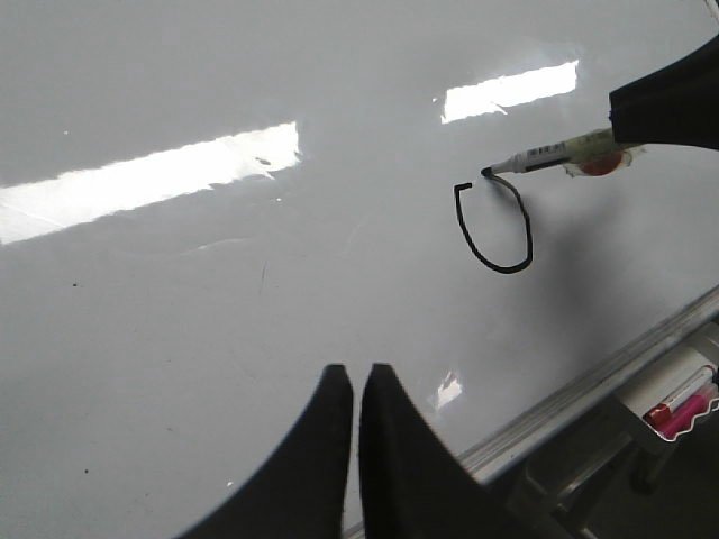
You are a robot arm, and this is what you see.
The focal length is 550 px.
Do you think the point at (387, 43) or the point at (355, 428) is closer to the camera? Answer: point at (355, 428)
Does the point at (552, 266) or the point at (411, 221) sit farther from the camera? Answer: point at (552, 266)
Tell me how far it is between the point at (552, 266) and the point at (355, 428). Use centimeters. Number only. Answer: 19.1
Figure out whether the point at (51, 327) or the point at (243, 253) is nearer the camera. Answer: point at (51, 327)
What distance is the point at (654, 418) from the camera at (centimeters)? Number only. Answer: 55.1
Distance of the point at (387, 43) relative to the point at (243, 253) (centimeters)? Number only. Answer: 18.2
